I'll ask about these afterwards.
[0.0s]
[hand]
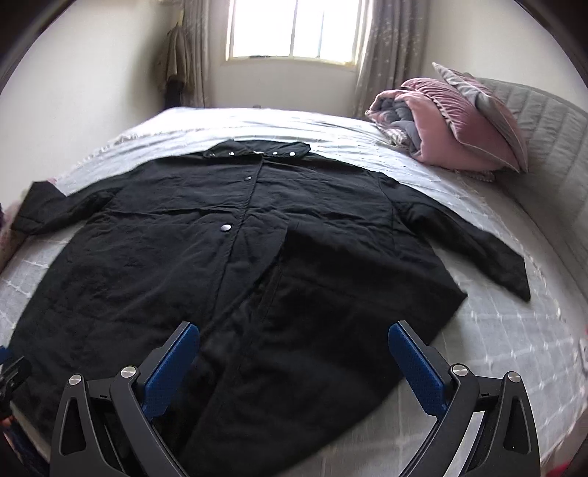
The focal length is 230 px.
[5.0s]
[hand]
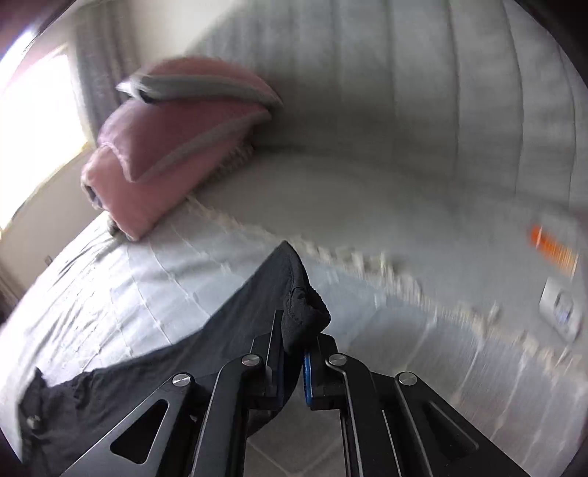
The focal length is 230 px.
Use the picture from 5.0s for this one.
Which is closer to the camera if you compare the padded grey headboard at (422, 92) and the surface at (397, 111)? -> the padded grey headboard at (422, 92)
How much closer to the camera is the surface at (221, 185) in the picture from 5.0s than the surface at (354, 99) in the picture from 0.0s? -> 1.226 m
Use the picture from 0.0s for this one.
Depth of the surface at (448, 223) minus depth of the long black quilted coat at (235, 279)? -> 0.114 m
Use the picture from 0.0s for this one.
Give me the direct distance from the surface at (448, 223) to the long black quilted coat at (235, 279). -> 0.371 m
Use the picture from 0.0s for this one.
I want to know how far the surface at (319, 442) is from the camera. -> 0.128 m
